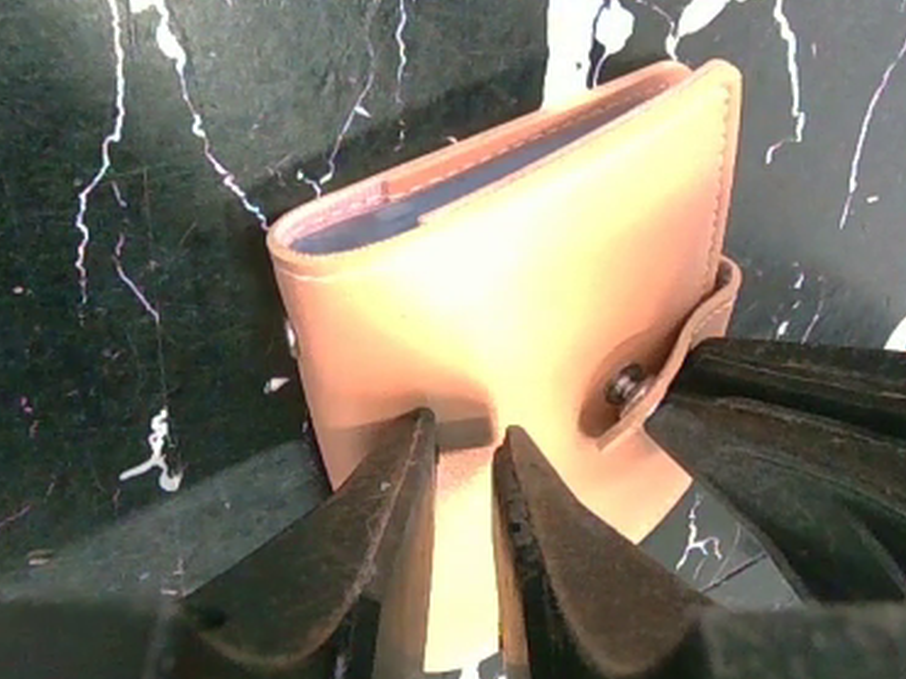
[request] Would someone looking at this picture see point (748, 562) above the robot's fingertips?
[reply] no
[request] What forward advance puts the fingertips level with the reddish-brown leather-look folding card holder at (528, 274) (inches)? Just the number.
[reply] 0.4
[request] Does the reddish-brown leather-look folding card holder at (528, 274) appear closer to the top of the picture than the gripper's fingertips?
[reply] yes
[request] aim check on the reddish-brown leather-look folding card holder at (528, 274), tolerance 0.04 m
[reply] yes
